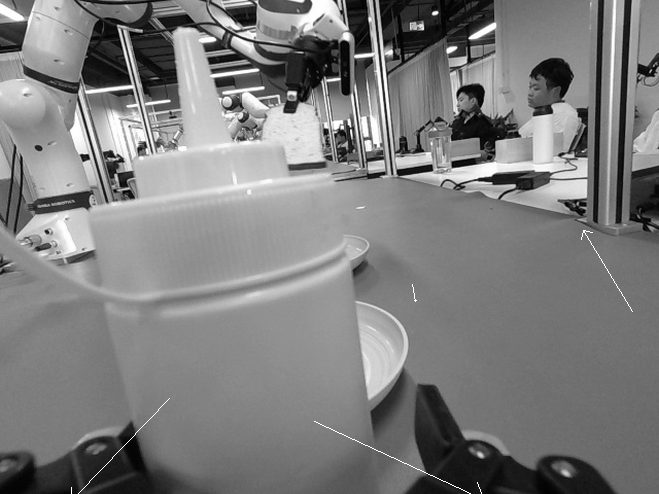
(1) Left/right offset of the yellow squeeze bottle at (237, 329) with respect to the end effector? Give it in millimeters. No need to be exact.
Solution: left by 10 mm
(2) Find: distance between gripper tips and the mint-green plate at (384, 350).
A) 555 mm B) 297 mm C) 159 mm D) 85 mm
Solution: C
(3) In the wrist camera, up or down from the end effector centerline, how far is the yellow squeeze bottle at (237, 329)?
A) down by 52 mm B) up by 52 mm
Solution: B
